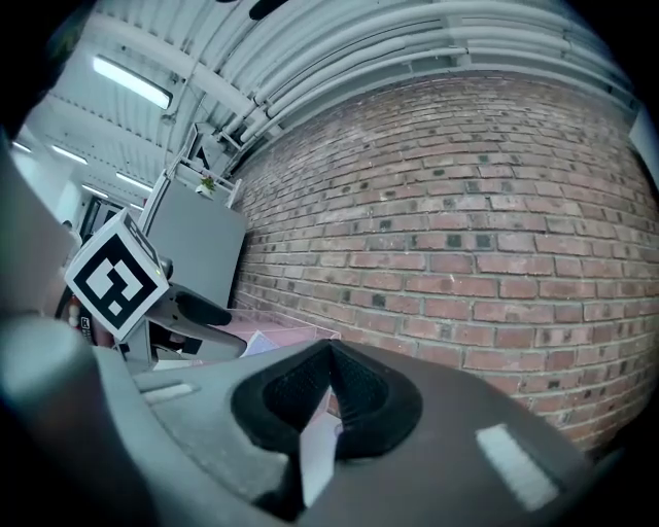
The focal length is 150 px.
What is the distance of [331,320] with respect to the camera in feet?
1.61

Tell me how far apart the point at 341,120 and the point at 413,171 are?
0.70 meters

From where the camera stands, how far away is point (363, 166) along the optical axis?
0.58 metres

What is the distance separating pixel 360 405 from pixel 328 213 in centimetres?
61.4

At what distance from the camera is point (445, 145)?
0.40 m

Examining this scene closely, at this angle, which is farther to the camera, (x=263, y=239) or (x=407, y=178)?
(x=263, y=239)

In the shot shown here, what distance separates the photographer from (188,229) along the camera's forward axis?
599 millimetres

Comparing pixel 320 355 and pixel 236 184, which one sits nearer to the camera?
pixel 320 355

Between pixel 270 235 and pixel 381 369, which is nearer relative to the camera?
pixel 381 369

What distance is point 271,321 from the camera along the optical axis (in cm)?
63.3

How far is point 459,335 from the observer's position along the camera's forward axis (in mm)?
290

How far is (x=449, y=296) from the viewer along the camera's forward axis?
1.073ft

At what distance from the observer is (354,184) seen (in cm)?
57.9

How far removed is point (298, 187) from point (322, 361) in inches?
33.90

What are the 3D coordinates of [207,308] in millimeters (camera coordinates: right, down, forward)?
(-174, 64, 186)

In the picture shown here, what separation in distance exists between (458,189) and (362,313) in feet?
1.55

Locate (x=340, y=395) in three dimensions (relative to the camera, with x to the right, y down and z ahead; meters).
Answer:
(0.008, 0.091, 0.088)
